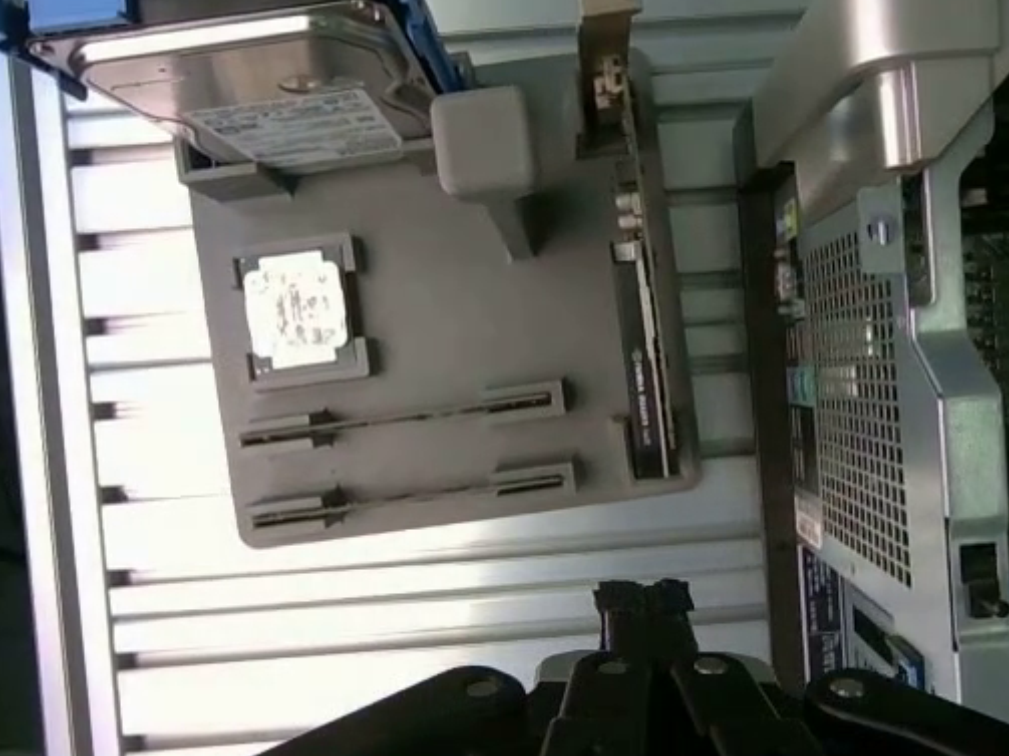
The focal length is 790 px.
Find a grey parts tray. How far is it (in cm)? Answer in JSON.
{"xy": [462, 394], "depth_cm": 35.8}
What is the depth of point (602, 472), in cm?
35.7
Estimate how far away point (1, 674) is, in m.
1.16
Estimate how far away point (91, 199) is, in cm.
36.7
